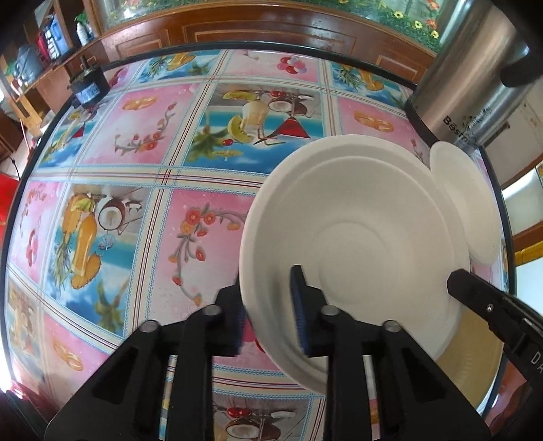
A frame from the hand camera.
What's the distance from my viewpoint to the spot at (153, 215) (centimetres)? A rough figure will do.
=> 15
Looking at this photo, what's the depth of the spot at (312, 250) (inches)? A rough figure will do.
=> 5
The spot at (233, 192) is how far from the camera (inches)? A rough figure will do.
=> 6
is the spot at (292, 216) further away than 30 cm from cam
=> No.
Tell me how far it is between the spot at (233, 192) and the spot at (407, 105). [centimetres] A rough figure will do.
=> 27
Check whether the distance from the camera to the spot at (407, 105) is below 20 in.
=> Yes.
